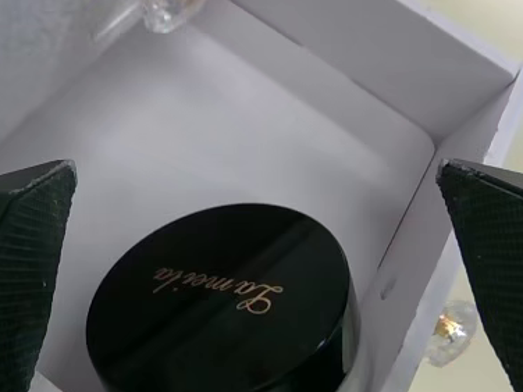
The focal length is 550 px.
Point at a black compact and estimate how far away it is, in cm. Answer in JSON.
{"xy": [223, 324], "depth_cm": 8.6}
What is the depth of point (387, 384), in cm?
10.3
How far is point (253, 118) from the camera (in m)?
0.176
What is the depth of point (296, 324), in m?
0.082
